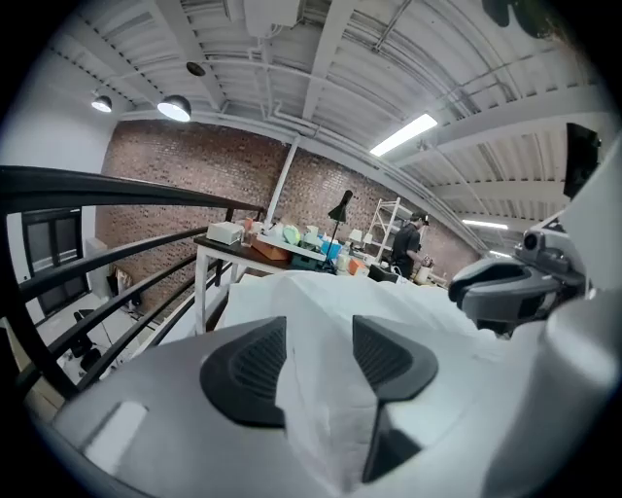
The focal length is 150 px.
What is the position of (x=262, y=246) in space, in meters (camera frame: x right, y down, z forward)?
(-0.287, 0.004, 0.786)

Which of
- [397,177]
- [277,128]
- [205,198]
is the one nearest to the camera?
[205,198]

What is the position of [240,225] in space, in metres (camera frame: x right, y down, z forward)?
(-0.545, -0.152, 1.006)

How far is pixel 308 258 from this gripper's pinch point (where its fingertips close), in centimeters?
68.6

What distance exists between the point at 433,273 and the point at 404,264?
350.8cm

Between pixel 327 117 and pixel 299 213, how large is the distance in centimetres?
191.5

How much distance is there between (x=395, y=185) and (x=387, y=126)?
1463mm

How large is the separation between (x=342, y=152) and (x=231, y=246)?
298.9 centimetres

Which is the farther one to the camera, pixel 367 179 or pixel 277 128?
pixel 367 179

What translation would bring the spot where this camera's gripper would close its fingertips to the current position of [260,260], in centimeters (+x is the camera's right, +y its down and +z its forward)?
(-28.6, 2.0, 62.0)

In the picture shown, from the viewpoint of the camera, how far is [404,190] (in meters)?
3.143

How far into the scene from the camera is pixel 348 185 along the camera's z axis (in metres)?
2.933

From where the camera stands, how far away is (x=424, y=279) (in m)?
1.847

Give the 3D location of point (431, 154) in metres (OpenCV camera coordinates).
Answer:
(1.779, -1.397, 1.668)

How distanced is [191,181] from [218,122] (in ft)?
4.409

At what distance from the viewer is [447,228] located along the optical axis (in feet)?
12.120

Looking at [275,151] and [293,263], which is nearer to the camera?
[293,263]

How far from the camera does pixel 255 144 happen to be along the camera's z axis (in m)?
2.448

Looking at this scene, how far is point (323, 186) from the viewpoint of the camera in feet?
9.335

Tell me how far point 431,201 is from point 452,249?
7.368 feet

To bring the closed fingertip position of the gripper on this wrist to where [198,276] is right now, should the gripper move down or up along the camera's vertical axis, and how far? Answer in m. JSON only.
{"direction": "down", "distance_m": 0.119}

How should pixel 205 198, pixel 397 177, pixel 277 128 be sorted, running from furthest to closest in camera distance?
pixel 397 177, pixel 277 128, pixel 205 198

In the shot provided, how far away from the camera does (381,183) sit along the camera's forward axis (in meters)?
3.014

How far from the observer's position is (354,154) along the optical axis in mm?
2562

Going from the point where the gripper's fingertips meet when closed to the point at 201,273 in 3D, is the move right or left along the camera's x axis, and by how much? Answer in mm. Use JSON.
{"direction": "left", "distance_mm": 633}

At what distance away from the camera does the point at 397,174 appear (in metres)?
2.662

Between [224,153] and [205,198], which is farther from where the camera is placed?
[224,153]
